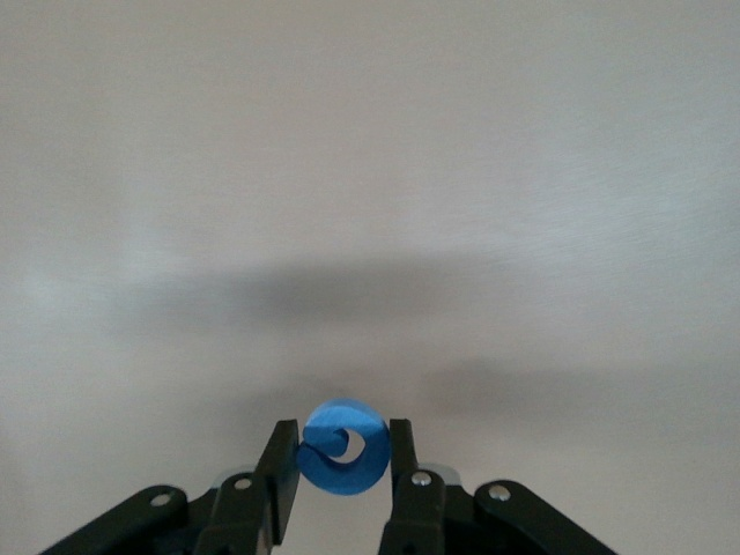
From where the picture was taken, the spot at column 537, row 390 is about 209 mm away.
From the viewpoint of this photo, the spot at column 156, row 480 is 238 mm away.
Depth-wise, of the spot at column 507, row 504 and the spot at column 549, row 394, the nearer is the spot at column 507, row 504.
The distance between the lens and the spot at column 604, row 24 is 195 mm.
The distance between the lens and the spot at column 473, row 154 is 207 mm.
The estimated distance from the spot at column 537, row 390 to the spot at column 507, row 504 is 115 mm.
